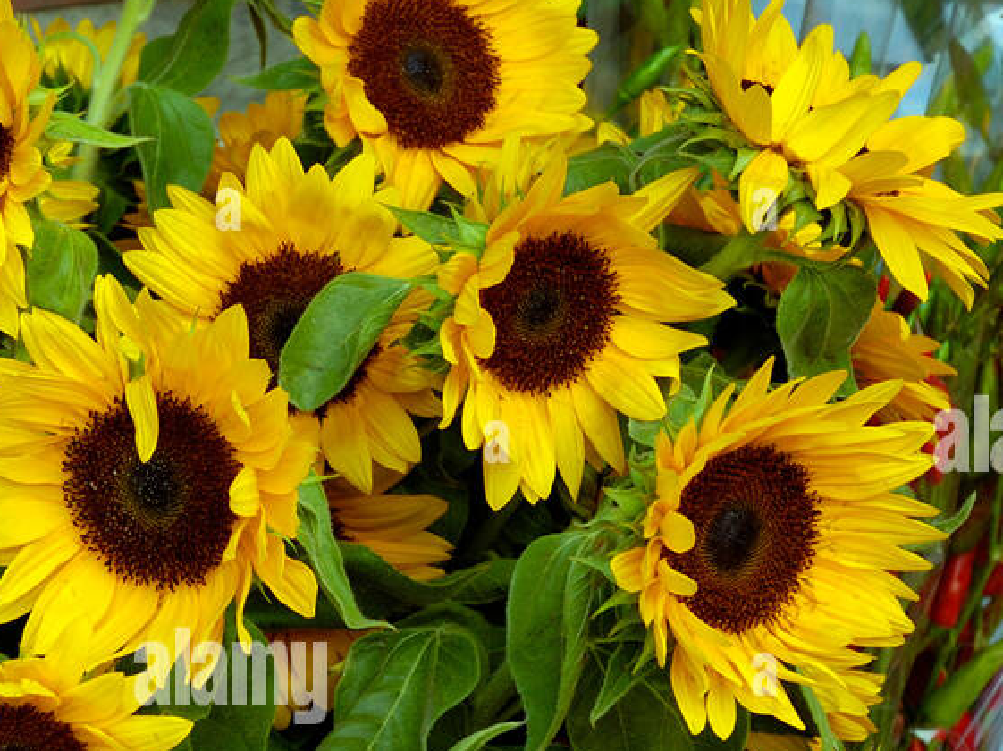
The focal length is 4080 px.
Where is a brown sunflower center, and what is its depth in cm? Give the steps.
Pixel: (152, 494)
Opposite edges: (109, 408), (197, 585)
Size in pixels = sqrt((197 - 109)**2 + (585 - 408)**2) = 198 px
Real size ~ 6.6 cm
Distance = focal length * real size / size in pixels = 4080 * 6.6 / 198 = 136.0 cm
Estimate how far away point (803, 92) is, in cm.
136.5
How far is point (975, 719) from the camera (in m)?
2.01
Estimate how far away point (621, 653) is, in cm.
138.9
